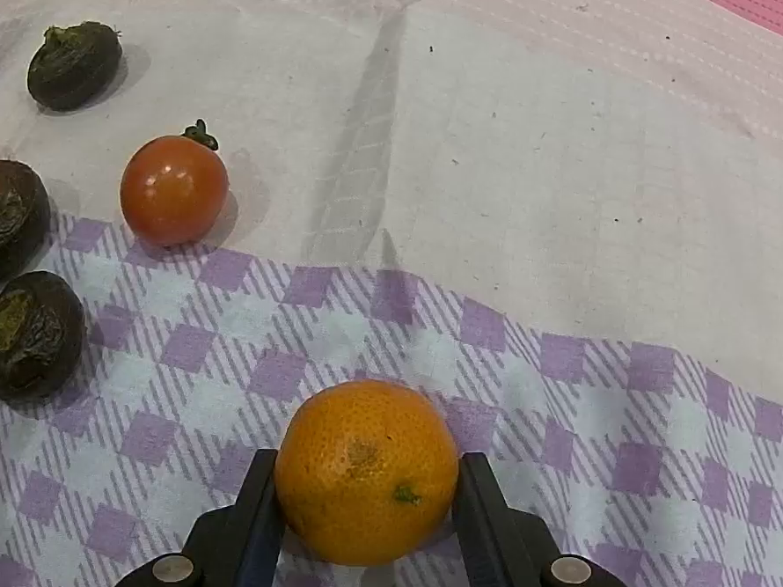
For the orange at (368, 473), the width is 3.7 cm.
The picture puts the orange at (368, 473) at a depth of 9.7 cm.
